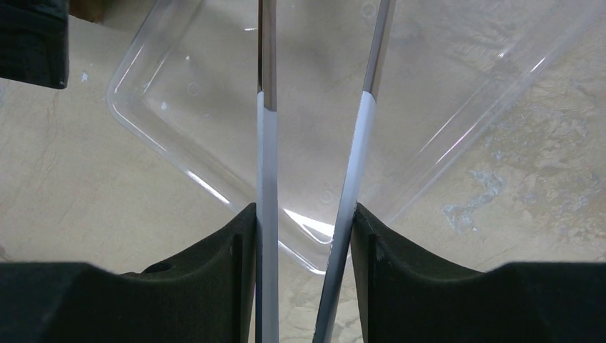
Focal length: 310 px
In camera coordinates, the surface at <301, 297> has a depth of 30.0 centimeters.
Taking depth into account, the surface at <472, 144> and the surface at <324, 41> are 14.4 centimeters apart.
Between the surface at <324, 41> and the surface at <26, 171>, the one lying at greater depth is the surface at <26, 171>.
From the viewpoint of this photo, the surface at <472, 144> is 24.9 centimeters away.
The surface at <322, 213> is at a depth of 27.4 centimeters.
